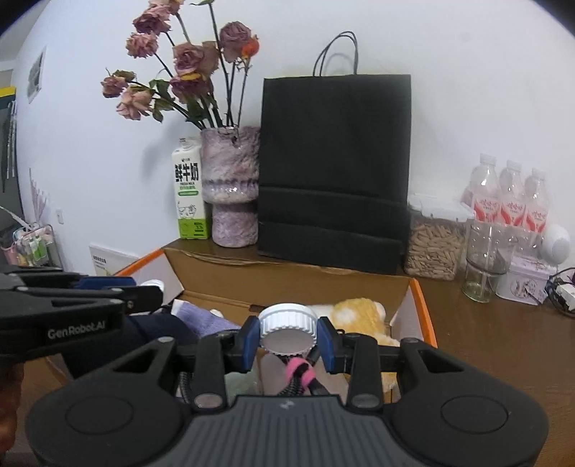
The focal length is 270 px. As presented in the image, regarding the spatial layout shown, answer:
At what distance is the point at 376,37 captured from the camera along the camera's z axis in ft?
1.183

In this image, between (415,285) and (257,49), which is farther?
(257,49)

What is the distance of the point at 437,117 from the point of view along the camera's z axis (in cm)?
38.8

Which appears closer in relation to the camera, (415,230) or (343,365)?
(343,365)

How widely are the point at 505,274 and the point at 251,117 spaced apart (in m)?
0.578

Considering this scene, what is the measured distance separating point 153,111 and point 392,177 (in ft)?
1.465

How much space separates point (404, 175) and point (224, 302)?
31.5 centimetres

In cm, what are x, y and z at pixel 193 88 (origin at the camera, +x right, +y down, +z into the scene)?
(-15.5, -27.8, 34.8)

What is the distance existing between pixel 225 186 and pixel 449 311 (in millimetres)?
429

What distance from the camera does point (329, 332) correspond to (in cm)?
11.4

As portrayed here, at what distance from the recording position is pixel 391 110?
325mm

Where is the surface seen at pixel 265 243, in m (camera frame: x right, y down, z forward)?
(-0.042, -0.030, 0.492)

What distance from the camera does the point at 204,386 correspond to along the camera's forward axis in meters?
0.062

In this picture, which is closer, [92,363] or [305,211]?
[92,363]

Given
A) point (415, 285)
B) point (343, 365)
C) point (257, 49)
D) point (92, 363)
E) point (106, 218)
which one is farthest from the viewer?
point (106, 218)

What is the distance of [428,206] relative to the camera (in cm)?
36.1

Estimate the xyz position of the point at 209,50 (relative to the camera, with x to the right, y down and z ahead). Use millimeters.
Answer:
(-125, -330, 312)

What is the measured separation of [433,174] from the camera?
1.430 feet

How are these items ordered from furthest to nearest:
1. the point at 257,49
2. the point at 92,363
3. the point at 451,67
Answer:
the point at 451,67, the point at 257,49, the point at 92,363

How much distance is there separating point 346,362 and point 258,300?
0.247m

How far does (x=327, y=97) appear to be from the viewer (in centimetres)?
36.2

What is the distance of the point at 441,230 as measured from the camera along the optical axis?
0.371 metres

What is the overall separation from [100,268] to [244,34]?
1.163m
